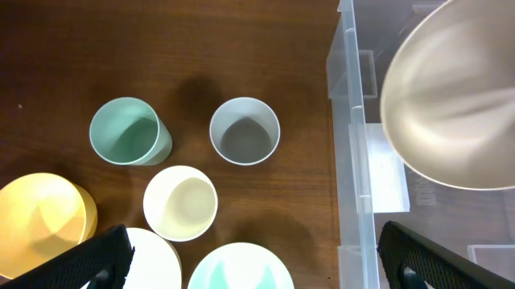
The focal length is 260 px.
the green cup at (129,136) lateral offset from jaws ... 175 mm left
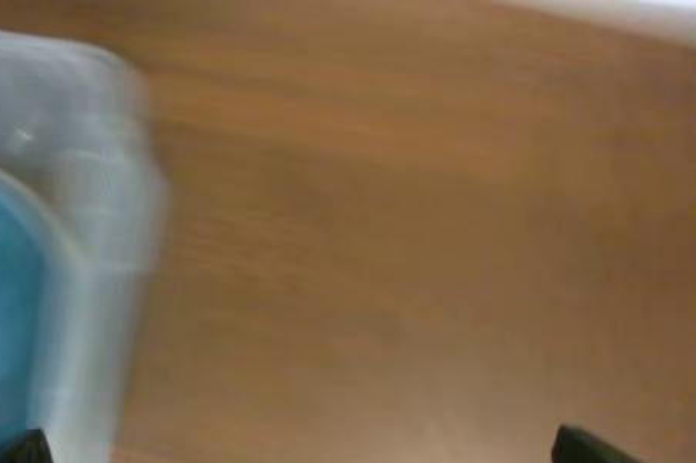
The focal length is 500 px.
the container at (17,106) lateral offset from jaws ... 203 mm left
